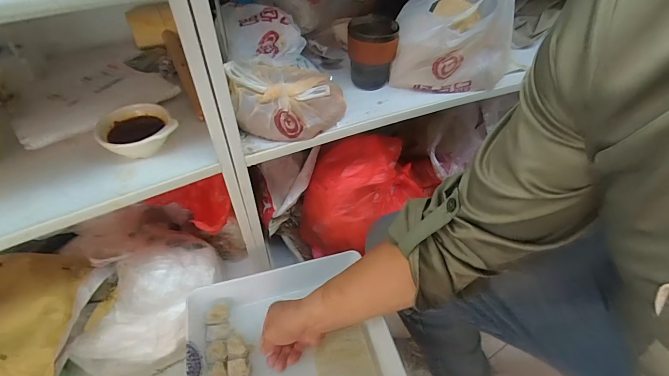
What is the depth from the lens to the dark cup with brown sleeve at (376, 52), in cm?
65.0
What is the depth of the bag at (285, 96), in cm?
57.5
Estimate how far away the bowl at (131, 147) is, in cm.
52.4
